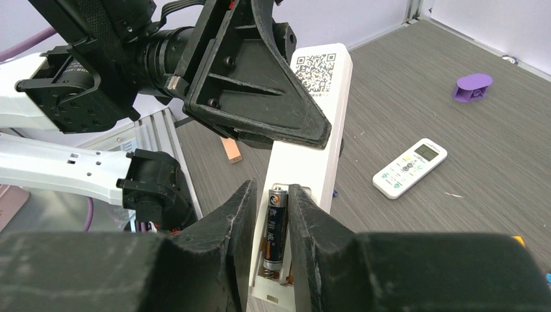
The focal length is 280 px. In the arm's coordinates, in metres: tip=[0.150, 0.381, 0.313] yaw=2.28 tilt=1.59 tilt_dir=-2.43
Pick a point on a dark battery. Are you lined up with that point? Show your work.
Dark battery: pixel (276, 225)
Where the gripper would land if lowered vertically: (272, 191)
Gap right in the image ≈ 0.001 m
Gap up in the image ≈ -0.017 m
Image right, in the arm's axes = (cos(yaw), sin(yaw)) = (cos(2.28), sin(2.28)) = (-0.651, 0.759)
Image up, in the arm's axes = (-sin(yaw), cos(yaw)) = (-0.759, -0.651)
Move = gap right × image right + gap up × image up = 0.001 × (-0.651, 0.759) + (-0.017) × (-0.759, -0.651) = (0.012, 0.012) m
Goal = tip + move = (0.150, 0.381) + (0.012, 0.012) = (0.162, 0.393) m
Distance to move = √(0.012² + 0.012²) = 0.017 m
Lined up (within 0.02 m)? 0.017 < 0.02, so yes
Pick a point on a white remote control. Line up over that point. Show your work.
White remote control: pixel (404, 171)
Where the gripper would land if lowered vertically: (272, 191)
Gap right in the image ≈ 0.162 m
Gap up in the image ≈ 0.190 m
Image right, in the arm's axes = (cos(yaw), sin(yaw)) = (cos(2.28), sin(2.28)) = (-0.651, 0.759)
Image up, in the arm's axes = (-sin(yaw), cos(yaw)) = (-0.759, -0.651)
Move = gap right × image right + gap up × image up = 0.162 × (-0.651, 0.759) + 0.190 × (-0.759, -0.651) = (-0.250, -0.001) m
Goal = tip + move = (0.150, 0.381) + (-0.250, -0.001) = (-0.100, 0.380) m
Distance to move = √((-0.250)² + (-0.001)²) = 0.250 m
Lined up before moving (within 0.02 m)? 0.250 ≥ 0.02, so no
